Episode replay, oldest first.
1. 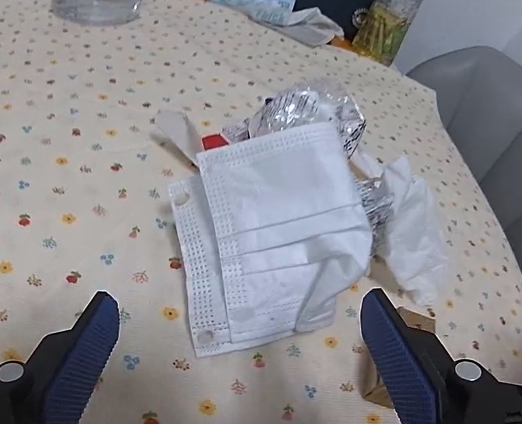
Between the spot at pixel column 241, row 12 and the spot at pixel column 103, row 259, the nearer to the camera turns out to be the spot at pixel column 103, row 259.
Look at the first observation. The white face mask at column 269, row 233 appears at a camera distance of 18.0 centimetres.
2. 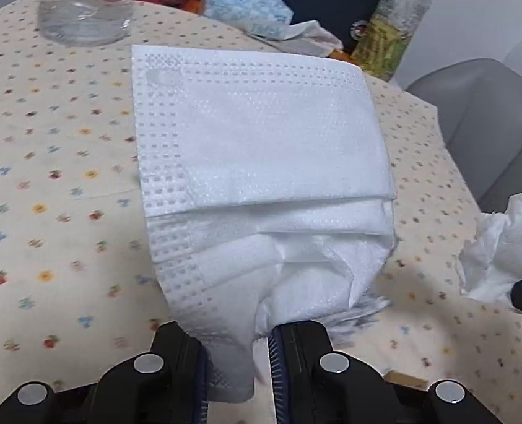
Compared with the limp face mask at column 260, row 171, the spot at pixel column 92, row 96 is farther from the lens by 21.7 centimetres.
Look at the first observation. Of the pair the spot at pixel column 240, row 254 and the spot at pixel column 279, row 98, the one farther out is the spot at pixel column 279, row 98.
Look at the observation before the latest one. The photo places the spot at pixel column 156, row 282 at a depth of 18.9 centimetres.
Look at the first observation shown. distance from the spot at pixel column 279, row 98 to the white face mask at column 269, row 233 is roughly 13.9 centimetres
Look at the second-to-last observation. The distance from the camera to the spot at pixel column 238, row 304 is 17.6 centimetres.
